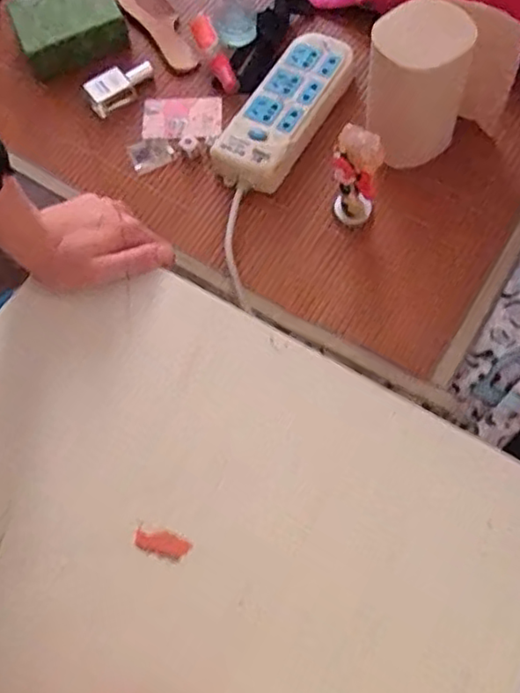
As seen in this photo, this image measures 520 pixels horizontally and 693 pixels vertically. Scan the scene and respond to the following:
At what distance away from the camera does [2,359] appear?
53.7 centimetres

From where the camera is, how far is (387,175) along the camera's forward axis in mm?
676

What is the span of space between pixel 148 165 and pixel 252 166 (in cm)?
13.4

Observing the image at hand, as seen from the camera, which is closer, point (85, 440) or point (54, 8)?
point (85, 440)

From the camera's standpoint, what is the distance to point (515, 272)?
60.6 centimetres

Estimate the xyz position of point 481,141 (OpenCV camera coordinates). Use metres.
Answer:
(0.236, -0.218, 0.675)

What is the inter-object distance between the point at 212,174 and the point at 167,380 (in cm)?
26.5

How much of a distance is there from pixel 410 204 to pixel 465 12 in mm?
184

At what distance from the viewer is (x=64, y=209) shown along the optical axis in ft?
1.74

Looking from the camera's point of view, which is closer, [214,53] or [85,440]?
[85,440]

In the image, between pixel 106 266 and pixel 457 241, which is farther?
pixel 457 241

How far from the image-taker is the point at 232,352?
0.53m

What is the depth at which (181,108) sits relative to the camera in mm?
728

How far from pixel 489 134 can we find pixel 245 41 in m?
0.31

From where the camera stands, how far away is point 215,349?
530 millimetres

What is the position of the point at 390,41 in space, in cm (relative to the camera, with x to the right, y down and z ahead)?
(12.0, -28.0, 58.4)

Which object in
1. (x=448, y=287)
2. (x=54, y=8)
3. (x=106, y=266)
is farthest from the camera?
(x=54, y=8)

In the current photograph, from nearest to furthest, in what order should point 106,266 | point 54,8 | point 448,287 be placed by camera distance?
point 106,266
point 448,287
point 54,8

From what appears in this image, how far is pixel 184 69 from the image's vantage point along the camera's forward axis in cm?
75.4

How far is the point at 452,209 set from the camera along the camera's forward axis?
0.66m

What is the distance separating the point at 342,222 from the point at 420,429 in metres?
0.26

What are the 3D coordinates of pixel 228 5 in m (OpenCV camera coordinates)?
(-0.038, -0.405, 0.760)

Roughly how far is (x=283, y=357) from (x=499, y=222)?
292mm
